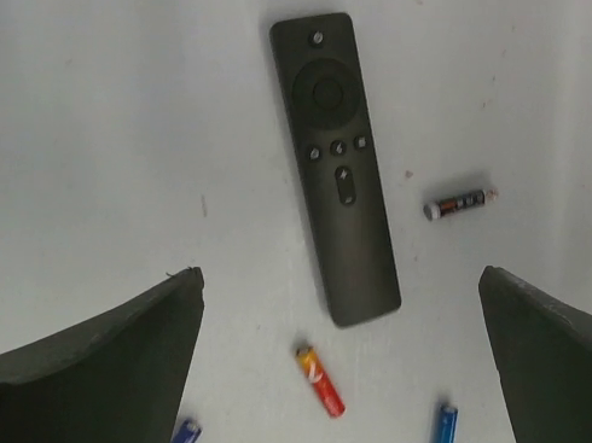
The depth of the purple-blue battery at (448, 414) is 27.8 cm.
The length of the remote control is about 14.8 cm.
For the remote control, the width is 3.7 cm.
The red-orange battery at (317, 377) has a depth from the camera of 24.3 cm.
